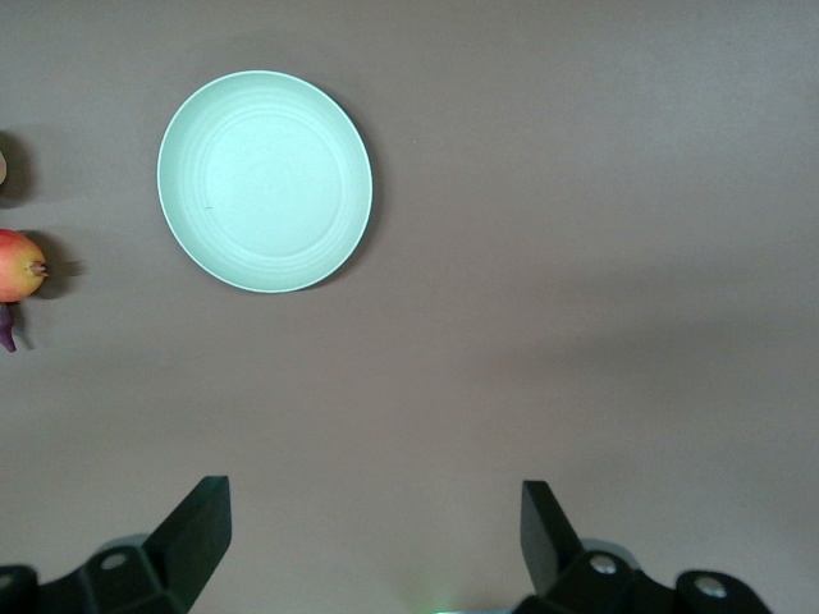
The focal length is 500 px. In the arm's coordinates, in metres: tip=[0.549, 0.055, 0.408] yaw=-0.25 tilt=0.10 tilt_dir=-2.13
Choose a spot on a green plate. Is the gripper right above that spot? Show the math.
Green plate: pixel (265, 181)
Going straight down, the gripper lands at: (410, 286)
Gap right in the image ≈ -0.155 m
Gap up in the image ≈ 0.118 m
Image right, in the arm's axes = (cos(yaw), sin(yaw)) = (cos(-0.25), sin(-0.25)) = (0.969, -0.247)
Image up, in the arm's axes = (-sin(yaw), cos(yaw)) = (0.247, 0.969)
Move = gap right × image right + gap up × image up = -0.155 × (0.969, -0.247) + 0.118 × (0.247, 0.969) = (-0.121, 0.153) m
New position = tip + move = (0.549, 0.055) + (-0.121, 0.153) = (0.428, 0.208) m
Length of the move = √((-0.121)² + 0.153²) = 0.195 m
Lined up (within 0.02 m)? 0.195 ≥ 0.02, so no
